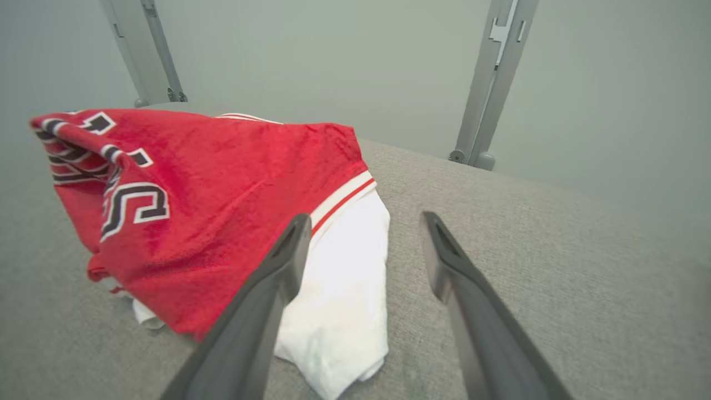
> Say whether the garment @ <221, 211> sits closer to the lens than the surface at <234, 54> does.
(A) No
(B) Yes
(B) Yes
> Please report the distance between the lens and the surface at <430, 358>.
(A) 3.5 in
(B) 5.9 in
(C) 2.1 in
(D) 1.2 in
(B) 5.9 in
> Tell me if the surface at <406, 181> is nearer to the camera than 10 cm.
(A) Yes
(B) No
(B) No
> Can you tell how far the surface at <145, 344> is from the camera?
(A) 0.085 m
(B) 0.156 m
(B) 0.156 m
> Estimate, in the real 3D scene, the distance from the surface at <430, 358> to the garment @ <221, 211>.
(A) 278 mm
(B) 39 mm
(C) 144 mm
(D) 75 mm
(C) 144 mm
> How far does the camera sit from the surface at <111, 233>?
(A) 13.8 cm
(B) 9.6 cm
(A) 13.8 cm
